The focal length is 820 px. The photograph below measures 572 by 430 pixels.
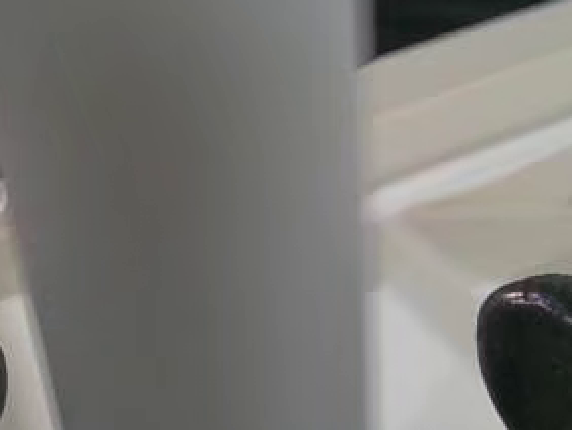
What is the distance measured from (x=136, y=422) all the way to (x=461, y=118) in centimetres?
34.2

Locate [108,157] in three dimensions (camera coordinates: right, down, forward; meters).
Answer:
(-0.017, -0.005, 0.075)

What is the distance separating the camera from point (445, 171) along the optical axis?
0.381m

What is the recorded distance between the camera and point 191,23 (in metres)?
0.071

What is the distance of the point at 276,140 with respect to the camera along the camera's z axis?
0.077 metres

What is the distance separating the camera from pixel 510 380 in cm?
9.6

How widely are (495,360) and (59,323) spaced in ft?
0.165

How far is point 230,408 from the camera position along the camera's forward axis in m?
0.086

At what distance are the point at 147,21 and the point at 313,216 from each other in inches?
1.00

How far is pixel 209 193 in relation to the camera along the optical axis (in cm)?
7.6

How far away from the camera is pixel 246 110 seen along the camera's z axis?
0.074 m

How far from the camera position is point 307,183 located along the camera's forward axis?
8.0 centimetres

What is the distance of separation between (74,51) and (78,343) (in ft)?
0.105

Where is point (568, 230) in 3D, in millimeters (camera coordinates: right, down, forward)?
(104, 6, 322)

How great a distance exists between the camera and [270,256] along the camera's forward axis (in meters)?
0.080

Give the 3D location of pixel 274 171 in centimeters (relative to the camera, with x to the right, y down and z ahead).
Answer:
(-0.1, -0.4, 7.7)
